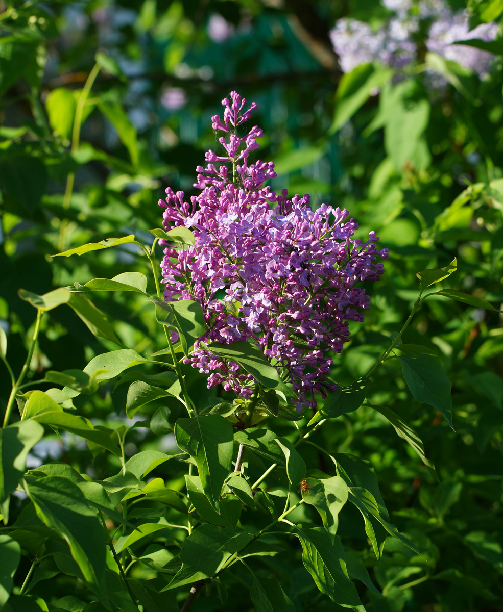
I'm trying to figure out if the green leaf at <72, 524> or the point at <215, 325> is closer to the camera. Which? green leaf at <72, 524>
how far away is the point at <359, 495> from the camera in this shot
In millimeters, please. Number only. 479
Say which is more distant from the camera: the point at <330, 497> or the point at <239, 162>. point at <239, 162>
